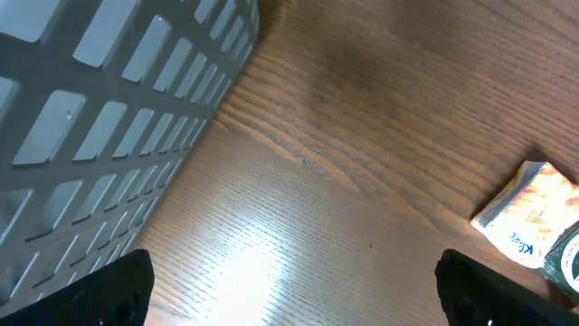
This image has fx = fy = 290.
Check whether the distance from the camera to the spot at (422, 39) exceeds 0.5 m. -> no
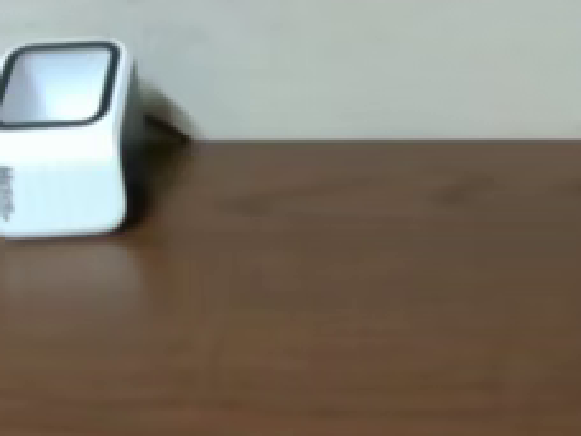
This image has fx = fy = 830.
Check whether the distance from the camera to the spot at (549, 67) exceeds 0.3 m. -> yes
